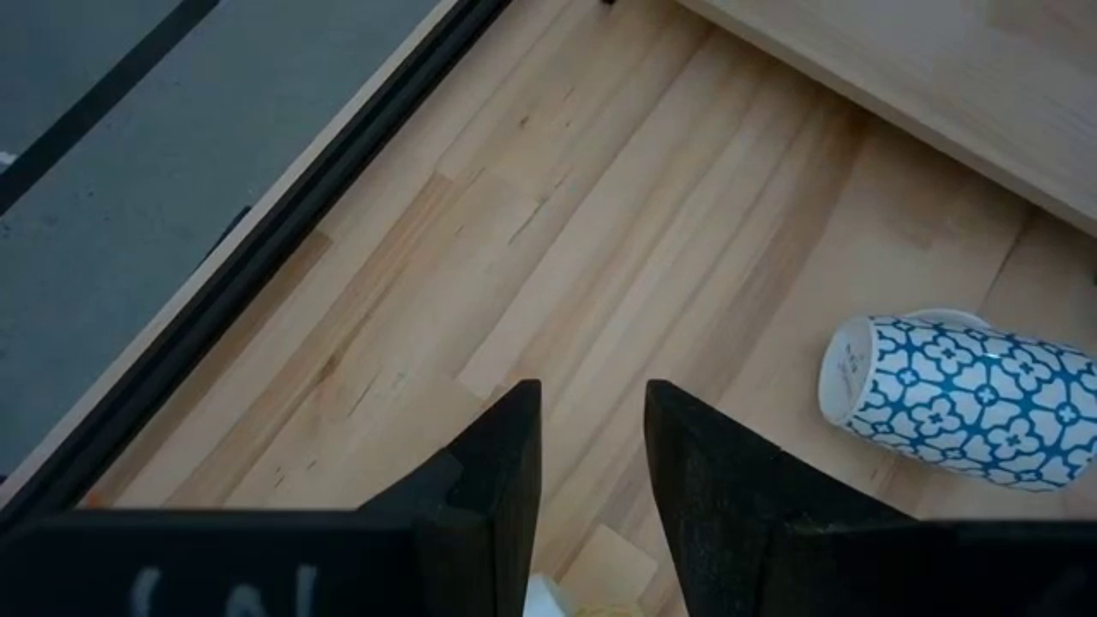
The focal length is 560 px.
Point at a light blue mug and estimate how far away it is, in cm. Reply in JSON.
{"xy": [969, 395], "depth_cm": 27.1}
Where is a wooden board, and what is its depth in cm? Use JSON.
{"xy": [969, 69], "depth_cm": 35.2}
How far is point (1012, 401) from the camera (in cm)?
26.8
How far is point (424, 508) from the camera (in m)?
0.060
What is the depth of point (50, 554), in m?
0.034
